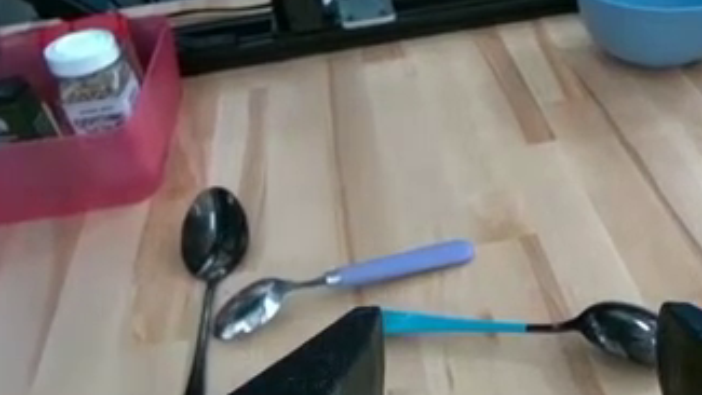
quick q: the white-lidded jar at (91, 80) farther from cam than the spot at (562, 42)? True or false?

false

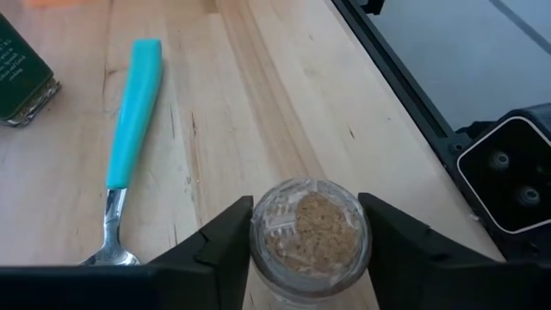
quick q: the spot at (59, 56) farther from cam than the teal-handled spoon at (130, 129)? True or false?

true

